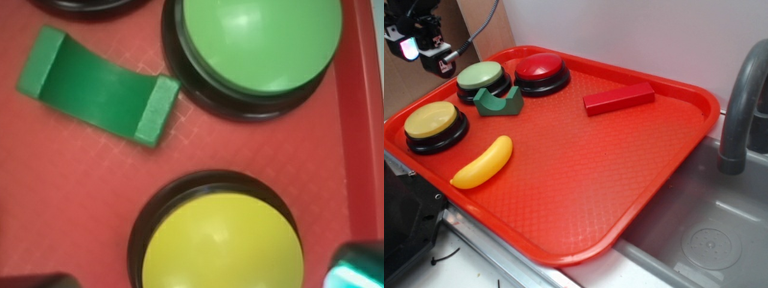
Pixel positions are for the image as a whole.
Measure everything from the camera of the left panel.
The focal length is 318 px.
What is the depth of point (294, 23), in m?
0.131
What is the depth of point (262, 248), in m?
0.135
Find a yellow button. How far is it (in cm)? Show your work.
Location: (221, 271)
Endpoints: (142, 272), (303, 272)
Size in the image = 303 − 142 = 161 px
Actual size ≈ 7.0 cm
Distance from the camera = focal length × actual size ÷ size in the image = 318 × 7.0 ÷ 161 = 13.8 cm
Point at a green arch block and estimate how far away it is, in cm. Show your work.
Location: (97, 87)
Endpoints: (28, 57), (167, 116)
Size in the image = √((167 − 28)² + (116 − 57)²) = 151 px
Actual size ≈ 6.1 cm
Distance from the camera = focal length × actual size ÷ size in the image = 318 × 6.1 ÷ 151 = 12.8 cm
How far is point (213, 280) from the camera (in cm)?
13.2
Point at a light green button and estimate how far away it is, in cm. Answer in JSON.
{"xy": [261, 18], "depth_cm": 12.8}
